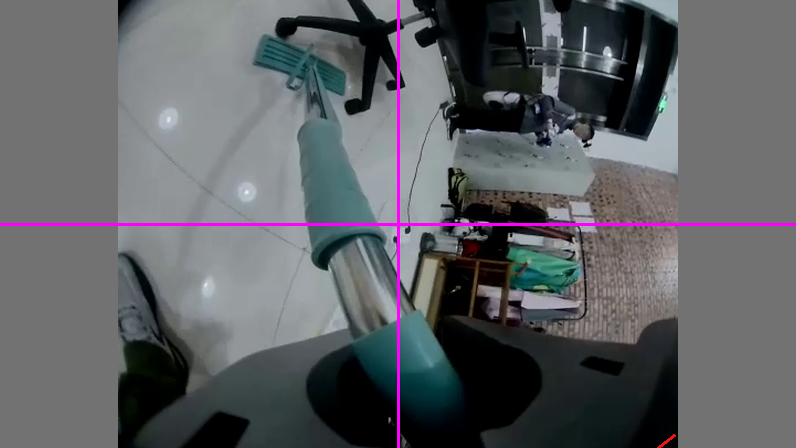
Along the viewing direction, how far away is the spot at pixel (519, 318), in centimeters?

102.8

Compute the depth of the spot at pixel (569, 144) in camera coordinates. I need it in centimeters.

160.7

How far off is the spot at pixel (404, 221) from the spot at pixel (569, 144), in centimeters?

284.1

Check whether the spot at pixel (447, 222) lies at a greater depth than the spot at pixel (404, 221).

Yes

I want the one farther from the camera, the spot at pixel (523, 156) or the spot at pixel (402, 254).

spot at pixel (523, 156)

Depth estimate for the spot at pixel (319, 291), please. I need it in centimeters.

54.7

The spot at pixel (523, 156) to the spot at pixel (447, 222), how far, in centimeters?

151.1

